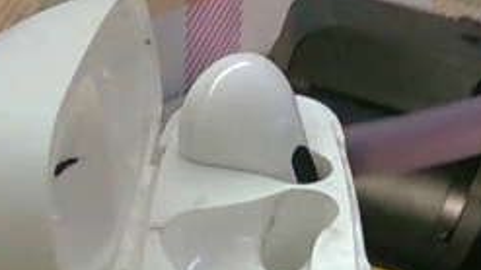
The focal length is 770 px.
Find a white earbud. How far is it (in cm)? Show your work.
Position in the image: (240, 115)
Edges: (185, 101), (299, 123)
Size in pixels = √((299 − 185)² + (123 − 101)²) = 116 px
True size ≈ 1.2 cm
Distance from the camera = focal length × true size / size in pixels = 770 × 1.2 / 116 = 8.0 cm
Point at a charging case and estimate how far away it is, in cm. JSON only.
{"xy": [71, 208], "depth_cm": 5.7}
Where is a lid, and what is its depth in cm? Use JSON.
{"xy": [39, 135], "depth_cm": 5.4}
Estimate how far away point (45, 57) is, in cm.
6.4
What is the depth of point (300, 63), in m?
0.184
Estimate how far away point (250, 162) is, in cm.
7.6
